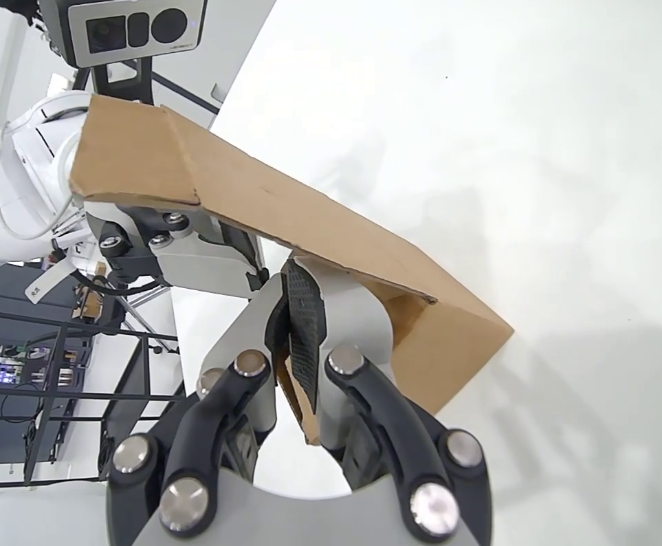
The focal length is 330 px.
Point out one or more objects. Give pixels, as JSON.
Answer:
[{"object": "carton", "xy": [317, 218]}]

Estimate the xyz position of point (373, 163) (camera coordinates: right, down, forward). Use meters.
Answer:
(0.031, -0.087, 0.265)

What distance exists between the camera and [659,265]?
128 mm

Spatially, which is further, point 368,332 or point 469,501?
point 368,332

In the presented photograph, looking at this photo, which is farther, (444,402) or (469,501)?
(444,402)

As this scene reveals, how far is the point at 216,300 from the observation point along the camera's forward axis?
0.40 metres

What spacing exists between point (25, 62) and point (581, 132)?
24.972 feet

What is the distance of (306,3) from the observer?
41.6 centimetres

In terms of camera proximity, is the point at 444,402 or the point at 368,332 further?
the point at 444,402

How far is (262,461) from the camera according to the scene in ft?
0.90

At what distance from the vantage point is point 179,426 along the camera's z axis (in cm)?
7.4

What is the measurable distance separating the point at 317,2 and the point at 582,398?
48.0 centimetres

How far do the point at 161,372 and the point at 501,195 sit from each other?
2.37m

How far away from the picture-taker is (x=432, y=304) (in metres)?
0.13

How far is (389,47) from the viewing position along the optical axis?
28.5 cm

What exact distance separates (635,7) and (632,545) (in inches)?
9.33

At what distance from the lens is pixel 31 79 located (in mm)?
5005

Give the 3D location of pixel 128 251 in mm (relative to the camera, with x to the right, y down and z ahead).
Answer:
(-97, -10, 151)
